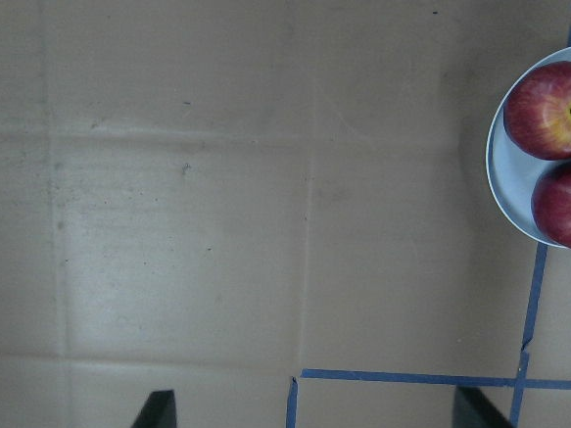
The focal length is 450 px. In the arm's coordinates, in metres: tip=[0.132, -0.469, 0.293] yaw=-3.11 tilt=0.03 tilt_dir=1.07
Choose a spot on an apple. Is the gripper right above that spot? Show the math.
Apple: pixel (547, 107)
Spot straight below the gripper: (296, 256)
Error right in the picture ≈ 0.196 m
Error up in the picture ≈ 0.128 m
Picture right, in the arm's axes = (cos(yaw), sin(yaw)) = (cos(-3.11), sin(-3.11)) = (-1.000, -0.032)
Picture up, in the arm's axes = (-sin(yaw), cos(yaw)) = (0.032, -1.000)
Move = error right × picture right + error up × picture up = 0.196 × (-1.000, -0.032) + 0.128 × (0.032, -1.000) = (-0.192, -0.134) m
Goal = tip + move = (0.132, -0.469) + (-0.192, -0.134) = (-0.060, -0.603) m
Distance to move = √((-0.192)² + (-0.134)²) = 0.234 m
Lined up (within 0.02 m)? 0.234 ≥ 0.02, so no
